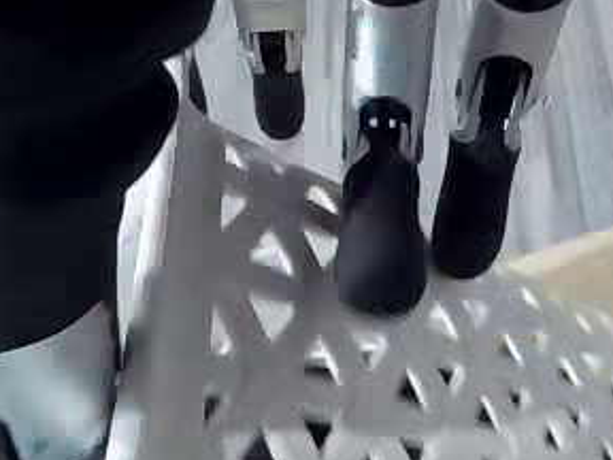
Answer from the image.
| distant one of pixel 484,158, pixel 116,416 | pixel 484,158 |
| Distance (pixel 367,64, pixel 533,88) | 3 centimeters |
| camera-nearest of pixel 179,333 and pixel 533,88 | pixel 179,333 |
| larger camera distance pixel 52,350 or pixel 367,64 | pixel 367,64 |
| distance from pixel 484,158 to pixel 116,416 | 8 centimeters |
